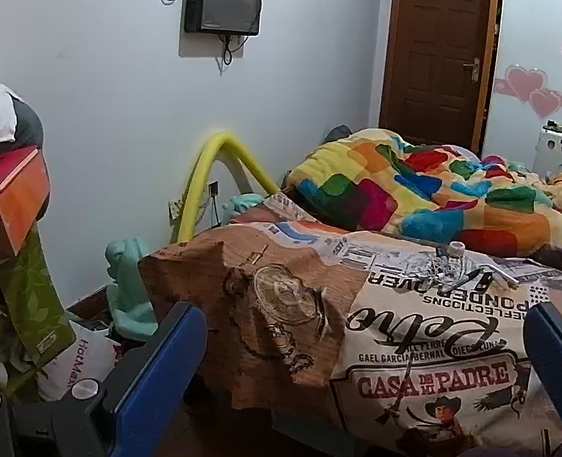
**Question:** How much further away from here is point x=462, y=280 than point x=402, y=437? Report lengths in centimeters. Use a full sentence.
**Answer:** Taking point x=402, y=437 as the reference, point x=462, y=280 is farther away by 15.3cm.

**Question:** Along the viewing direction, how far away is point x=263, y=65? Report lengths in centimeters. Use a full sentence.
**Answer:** The camera is separated from point x=263, y=65 by 187.4cm.

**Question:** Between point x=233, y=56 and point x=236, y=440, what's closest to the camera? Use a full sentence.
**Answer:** Of point x=233, y=56 and point x=236, y=440, nearest the camera position is point x=236, y=440.

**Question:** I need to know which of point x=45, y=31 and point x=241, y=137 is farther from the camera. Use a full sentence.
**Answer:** Of the two, point x=45, y=31 and point x=241, y=137, the farther is point x=241, y=137.

